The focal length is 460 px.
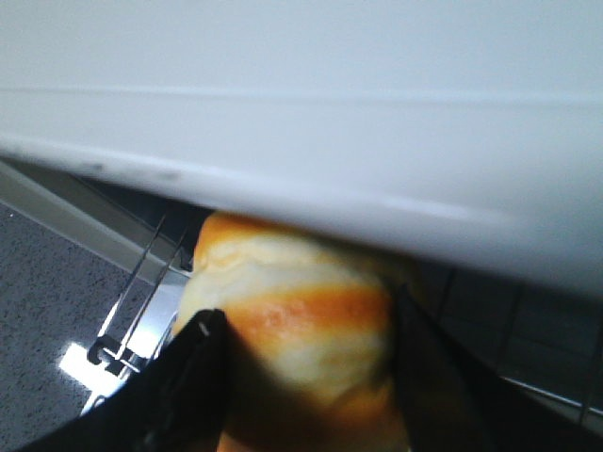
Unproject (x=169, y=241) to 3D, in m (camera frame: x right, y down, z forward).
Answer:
(-0.073, 0.015, 0.262)

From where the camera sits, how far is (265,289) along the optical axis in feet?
0.332

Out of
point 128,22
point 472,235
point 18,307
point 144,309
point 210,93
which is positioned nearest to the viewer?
point 472,235

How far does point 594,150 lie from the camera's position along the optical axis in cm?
3.6

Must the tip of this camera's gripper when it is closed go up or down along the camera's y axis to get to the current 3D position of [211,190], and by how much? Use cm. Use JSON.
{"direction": "up", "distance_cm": 3.5}

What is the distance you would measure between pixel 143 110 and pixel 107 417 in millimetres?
46

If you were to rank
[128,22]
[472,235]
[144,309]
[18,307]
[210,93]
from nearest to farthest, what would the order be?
[472,235] < [210,93] < [128,22] < [144,309] < [18,307]

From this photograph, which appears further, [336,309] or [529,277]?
[336,309]

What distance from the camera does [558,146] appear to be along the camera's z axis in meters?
0.038

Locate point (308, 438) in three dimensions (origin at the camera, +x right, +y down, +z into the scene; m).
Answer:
(0.002, 0.047, 0.099)

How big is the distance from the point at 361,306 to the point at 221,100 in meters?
0.058

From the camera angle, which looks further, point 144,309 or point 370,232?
point 144,309

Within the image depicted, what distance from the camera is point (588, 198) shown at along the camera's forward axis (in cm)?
3.5

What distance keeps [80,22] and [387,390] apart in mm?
101

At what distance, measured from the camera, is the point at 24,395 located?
1.117 feet

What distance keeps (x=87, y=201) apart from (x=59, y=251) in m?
0.224

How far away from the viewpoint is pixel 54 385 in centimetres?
33.2

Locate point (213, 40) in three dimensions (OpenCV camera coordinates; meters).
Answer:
(-0.013, -0.026, 0.069)

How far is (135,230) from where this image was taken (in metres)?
0.245

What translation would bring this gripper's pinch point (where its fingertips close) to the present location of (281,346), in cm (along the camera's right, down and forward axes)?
(-0.7, -0.5, -2.0)

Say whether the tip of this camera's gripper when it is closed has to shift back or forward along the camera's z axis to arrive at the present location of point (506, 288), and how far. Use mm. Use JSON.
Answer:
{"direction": "forward", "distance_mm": 86}

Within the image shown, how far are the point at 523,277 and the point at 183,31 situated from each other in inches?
2.43

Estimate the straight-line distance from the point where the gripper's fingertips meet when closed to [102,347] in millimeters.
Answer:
153

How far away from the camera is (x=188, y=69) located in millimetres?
68

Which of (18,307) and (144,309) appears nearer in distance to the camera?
(144,309)

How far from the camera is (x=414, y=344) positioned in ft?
0.312

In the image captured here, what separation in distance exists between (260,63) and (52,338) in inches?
14.47
